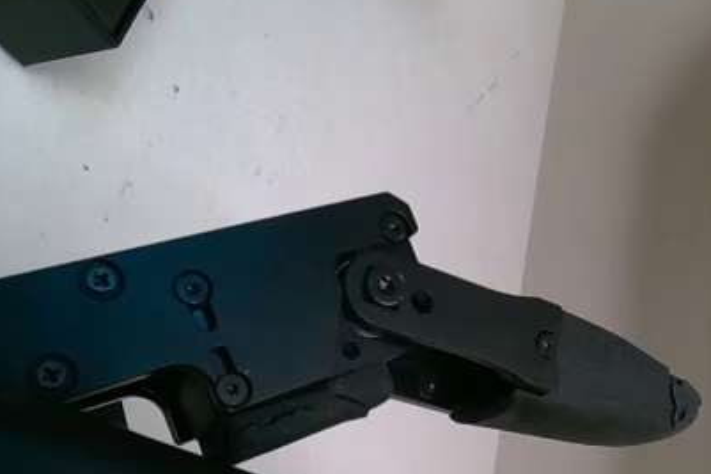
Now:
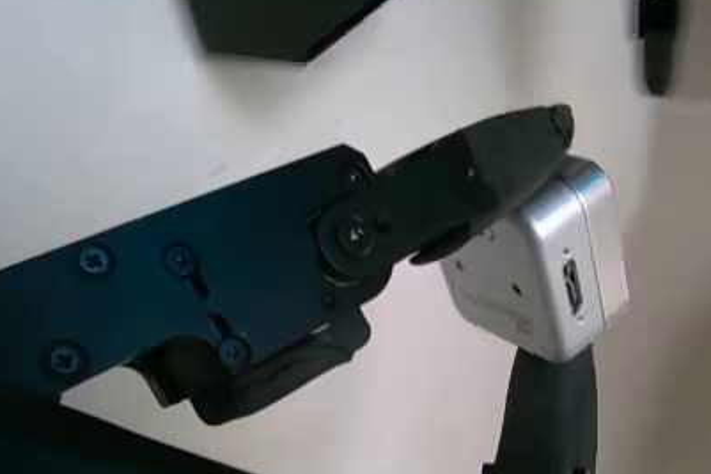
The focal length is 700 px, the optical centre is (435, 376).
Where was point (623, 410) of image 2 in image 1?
[593, 260]
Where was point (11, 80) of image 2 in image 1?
out of view
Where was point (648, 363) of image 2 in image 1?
[604, 205]
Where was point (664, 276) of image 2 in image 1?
[596, 112]
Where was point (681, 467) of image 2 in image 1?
[662, 297]
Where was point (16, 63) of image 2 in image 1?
out of view
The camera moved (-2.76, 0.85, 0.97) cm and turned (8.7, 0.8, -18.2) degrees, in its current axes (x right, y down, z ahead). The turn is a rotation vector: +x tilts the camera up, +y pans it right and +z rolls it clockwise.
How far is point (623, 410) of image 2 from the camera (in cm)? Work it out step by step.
In image 1: (593, 260)
Lens distortion: small
Without the rotation = (593, 260) rotated by (-8.7, -0.8, 18.2) degrees = (593, 419)
Shift in x = 593 - 623 = -30 px
Pixels from centre = 593 - 435 = 158 px
Depth = (focal length * move right - pixels from centre * move ahead) / shift = (700 * (-2.76) - 158 * 0.97) / (-30) = (-1932 - 153.26) / (-30) = -2085.26 / (-30) = 69.5 cm
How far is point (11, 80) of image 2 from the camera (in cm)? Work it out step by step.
In image 1: out of view, so can't triangulate
Depth by eye ≈ 16.2 cm
